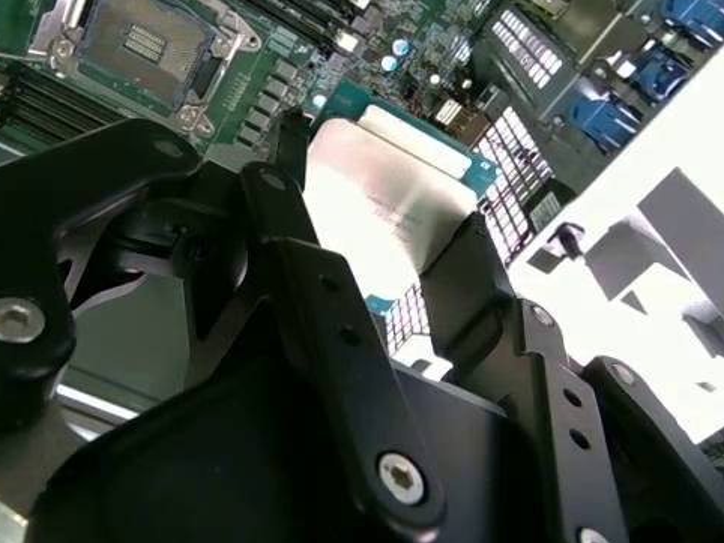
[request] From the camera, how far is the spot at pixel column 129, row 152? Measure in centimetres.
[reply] About 10.0 cm
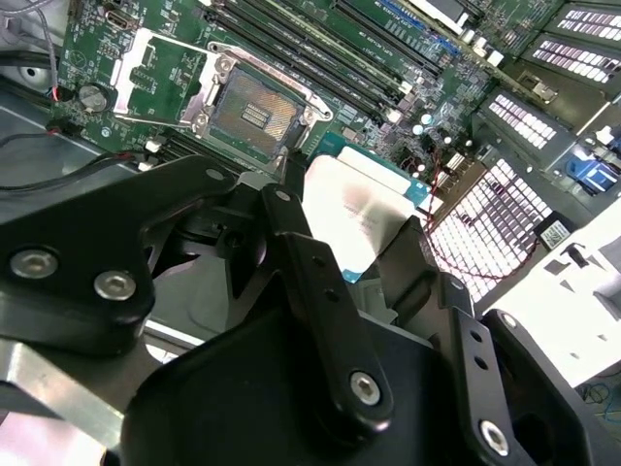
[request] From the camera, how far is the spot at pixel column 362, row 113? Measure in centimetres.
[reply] About 29.0 cm
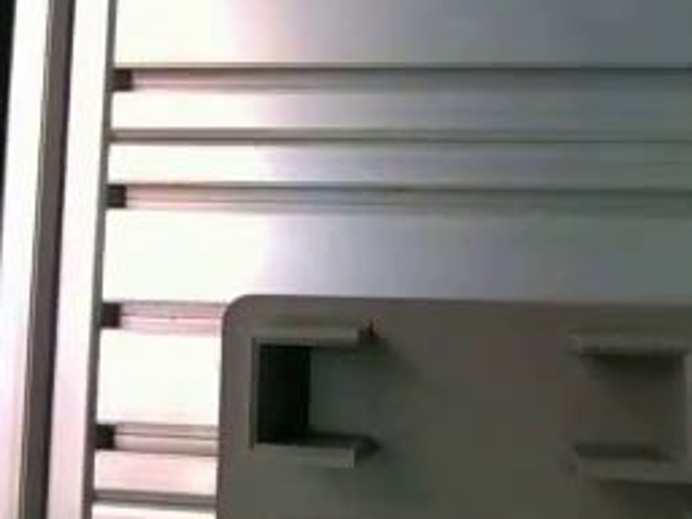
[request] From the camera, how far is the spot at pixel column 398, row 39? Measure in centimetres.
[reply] About 34.1 cm
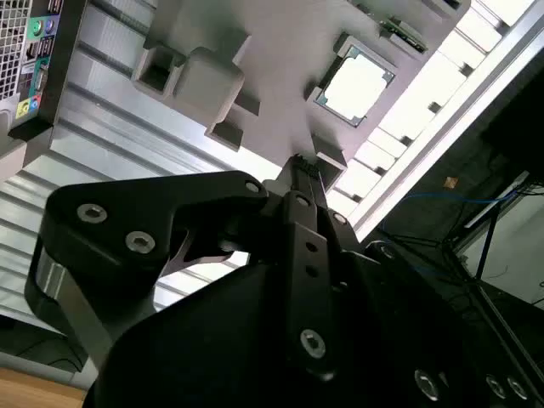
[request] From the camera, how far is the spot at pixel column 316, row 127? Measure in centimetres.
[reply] About 32.1 cm
